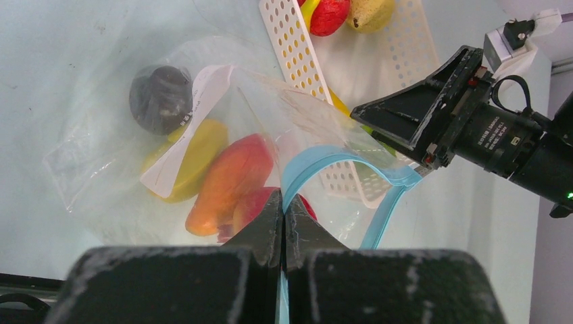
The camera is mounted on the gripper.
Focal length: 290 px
### Depth to the spot at (142, 39), please. In mm, please. Number only.
301

### How far off is the spot at (344, 75) from the spot at (142, 39) (mm)? Number only.
266

### What's the distance to the spot at (32, 268) from the camera position (mm)? Number only.
251

### How far from the camera would you say the spot at (1, 163) is (mm)? Number only.
244

### Length of the straight line joining the spot at (1, 163) and the spot at (38, 212) (mm)? Number only.
50

### Which has the larger distance to the camera, the spot at (158, 42) or the spot at (38, 212)?
spot at (158, 42)

### i need the depth for the spot at (261, 220)
In mm, please. Number only.
103

### Estimate the real-world distance between the spot at (32, 268) and the spot at (261, 220). In mm, please. Number only.
269

